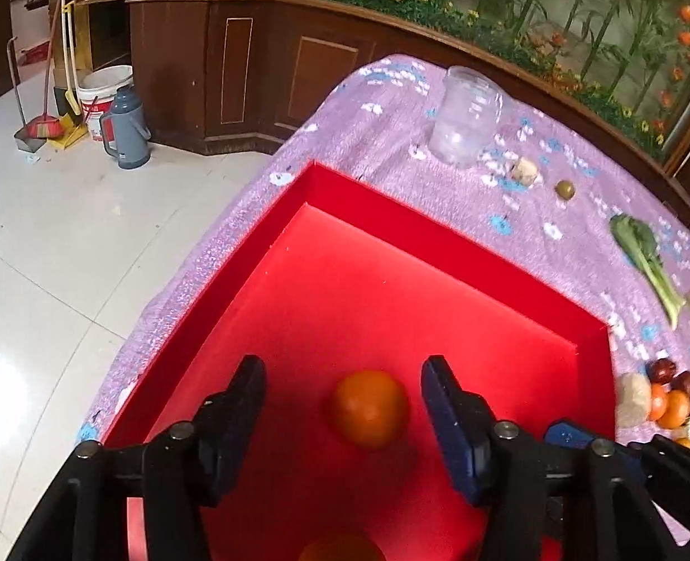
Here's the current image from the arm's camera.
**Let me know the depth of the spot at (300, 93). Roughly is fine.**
Maybe 124 cm.

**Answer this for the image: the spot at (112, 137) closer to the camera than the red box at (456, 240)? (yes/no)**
No.

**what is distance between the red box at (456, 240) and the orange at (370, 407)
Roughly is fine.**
11 cm or so.

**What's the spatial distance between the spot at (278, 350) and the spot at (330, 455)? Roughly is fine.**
Around 5 cm, point to point.

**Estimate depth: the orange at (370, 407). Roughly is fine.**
That's 13 cm.

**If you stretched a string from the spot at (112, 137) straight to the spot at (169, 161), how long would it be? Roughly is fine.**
roughly 30 cm

